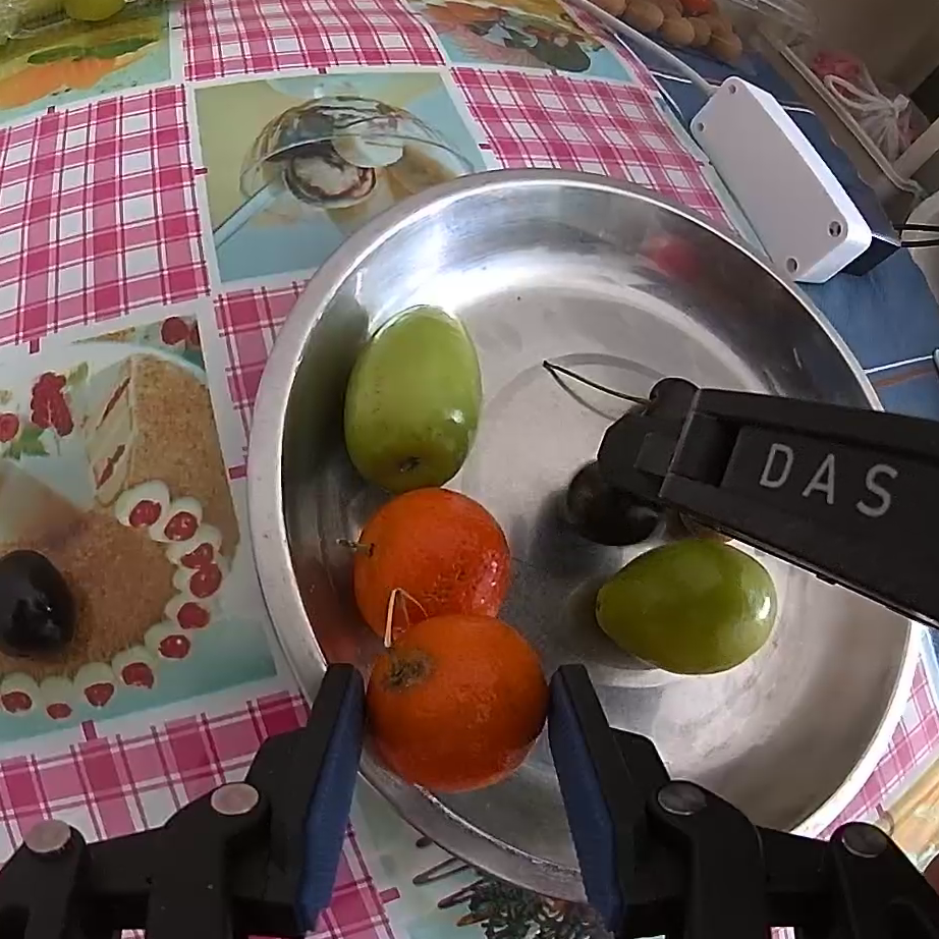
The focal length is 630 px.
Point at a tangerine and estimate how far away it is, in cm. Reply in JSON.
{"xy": [456, 694], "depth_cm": 11.0}
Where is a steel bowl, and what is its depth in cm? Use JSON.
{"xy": [593, 275], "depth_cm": 22.0}
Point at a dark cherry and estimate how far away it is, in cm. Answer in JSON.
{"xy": [26, 606], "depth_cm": 12.8}
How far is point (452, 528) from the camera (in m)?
0.144
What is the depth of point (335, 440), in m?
0.169
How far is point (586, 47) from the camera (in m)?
0.286
